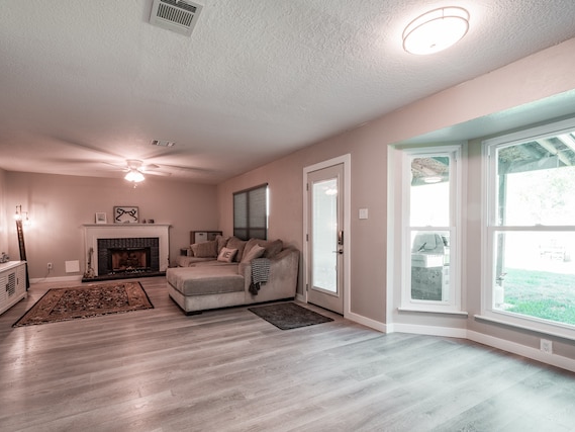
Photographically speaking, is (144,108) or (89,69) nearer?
(89,69)

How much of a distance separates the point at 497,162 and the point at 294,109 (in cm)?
207

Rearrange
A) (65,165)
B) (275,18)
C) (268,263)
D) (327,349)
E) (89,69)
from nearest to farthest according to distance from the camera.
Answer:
1. (275,18)
2. (89,69)
3. (327,349)
4. (268,263)
5. (65,165)

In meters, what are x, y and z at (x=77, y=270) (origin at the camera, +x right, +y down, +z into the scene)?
(-4.68, 1.21, 6.30)

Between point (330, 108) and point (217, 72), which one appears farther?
point (330, 108)

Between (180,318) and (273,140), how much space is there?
105 inches

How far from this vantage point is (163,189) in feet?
23.8

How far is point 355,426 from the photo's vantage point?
1.74 m

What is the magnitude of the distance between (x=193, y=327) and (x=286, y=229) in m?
2.26

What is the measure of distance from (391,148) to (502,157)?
102 cm

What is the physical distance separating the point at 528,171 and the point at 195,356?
3.47m

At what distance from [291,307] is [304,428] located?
2.56 metres

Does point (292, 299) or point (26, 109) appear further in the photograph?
point (292, 299)

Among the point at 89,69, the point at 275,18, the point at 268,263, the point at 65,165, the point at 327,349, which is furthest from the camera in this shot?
the point at 65,165

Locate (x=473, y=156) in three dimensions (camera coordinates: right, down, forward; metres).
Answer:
(1.90, -0.61, 3.11)

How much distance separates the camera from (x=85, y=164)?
5224mm

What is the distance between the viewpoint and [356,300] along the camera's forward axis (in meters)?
3.66

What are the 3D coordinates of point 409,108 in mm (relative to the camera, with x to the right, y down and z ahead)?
(1227, -1082, 3028)

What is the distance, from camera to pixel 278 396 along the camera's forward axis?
202cm

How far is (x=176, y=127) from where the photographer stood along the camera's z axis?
3.52 metres

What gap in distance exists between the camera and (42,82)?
7.57 ft

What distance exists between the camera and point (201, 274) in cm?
407

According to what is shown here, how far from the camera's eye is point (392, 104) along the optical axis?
300 cm
